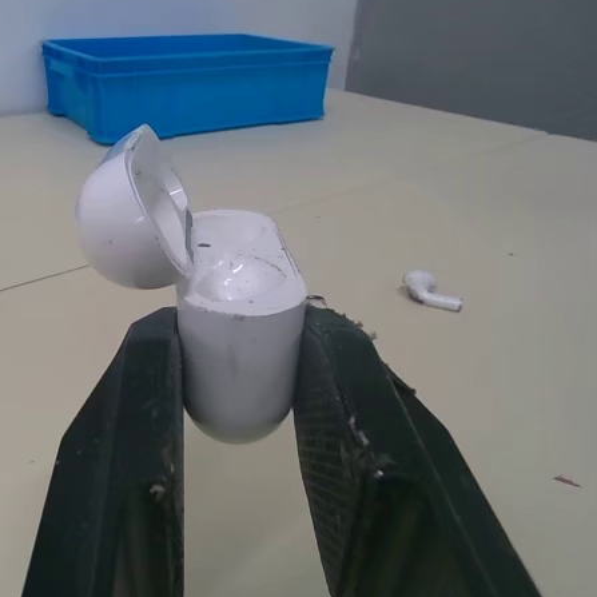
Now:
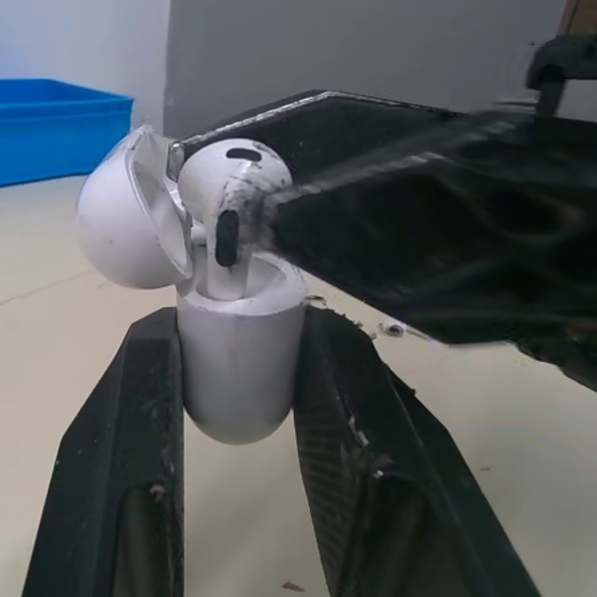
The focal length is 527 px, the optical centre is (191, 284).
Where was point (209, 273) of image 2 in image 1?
moved
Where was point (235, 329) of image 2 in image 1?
moved
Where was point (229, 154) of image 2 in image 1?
moved
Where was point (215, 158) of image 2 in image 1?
moved
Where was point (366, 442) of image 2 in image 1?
on the gripper
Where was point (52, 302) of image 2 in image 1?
hidden
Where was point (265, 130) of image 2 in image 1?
moved
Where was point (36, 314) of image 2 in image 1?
hidden
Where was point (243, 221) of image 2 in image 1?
moved
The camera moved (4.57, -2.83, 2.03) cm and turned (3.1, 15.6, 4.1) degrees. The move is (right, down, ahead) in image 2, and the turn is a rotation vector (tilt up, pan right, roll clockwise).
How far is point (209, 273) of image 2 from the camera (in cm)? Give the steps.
Match in image 1: it moved, so can't triangulate
Depth by eye ≈ 7.3 cm
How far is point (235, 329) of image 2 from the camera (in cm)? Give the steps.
Match in image 1: it moved, so can't triangulate
Depth by eye ≈ 7.3 cm
